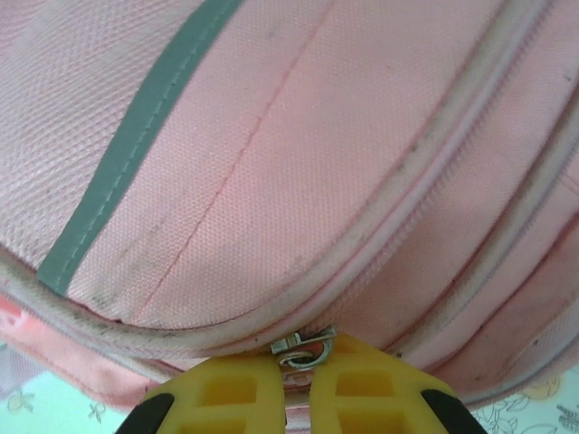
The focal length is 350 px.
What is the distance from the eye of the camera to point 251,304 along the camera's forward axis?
0.071m

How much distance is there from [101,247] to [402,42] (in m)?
0.073

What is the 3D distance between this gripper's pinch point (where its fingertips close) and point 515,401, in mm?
167

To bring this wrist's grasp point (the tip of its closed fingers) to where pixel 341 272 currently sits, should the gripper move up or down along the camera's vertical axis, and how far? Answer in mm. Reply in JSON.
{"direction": "up", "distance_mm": 25}

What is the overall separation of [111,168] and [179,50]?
2.8cm

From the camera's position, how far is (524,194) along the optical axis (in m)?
0.080

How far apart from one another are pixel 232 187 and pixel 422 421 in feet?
0.167

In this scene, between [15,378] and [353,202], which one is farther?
[15,378]

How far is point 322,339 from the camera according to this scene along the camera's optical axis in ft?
0.267

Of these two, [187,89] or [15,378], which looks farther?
[15,378]

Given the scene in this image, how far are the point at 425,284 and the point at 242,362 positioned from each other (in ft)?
0.153

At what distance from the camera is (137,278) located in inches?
2.88

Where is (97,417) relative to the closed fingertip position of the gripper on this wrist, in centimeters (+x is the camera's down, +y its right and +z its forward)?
(8.0, -11.4, 10.8)

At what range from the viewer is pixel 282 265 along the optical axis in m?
0.068

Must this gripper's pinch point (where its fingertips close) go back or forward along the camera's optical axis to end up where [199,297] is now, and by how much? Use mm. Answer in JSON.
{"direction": "back", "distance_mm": 22}

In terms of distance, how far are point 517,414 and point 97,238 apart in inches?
8.79

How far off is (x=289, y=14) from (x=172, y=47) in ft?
0.080

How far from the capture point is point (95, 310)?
75 mm

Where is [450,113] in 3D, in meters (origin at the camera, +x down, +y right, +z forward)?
(-0.019, 0.030, 0.066)

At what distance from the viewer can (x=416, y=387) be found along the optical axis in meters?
0.063

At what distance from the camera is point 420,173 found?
0.218ft

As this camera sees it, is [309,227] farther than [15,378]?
No

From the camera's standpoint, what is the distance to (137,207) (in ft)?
0.235

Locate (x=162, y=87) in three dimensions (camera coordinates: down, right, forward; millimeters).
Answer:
(-26, -26, 71)

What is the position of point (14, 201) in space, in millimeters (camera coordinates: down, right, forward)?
(-3, -60, 75)
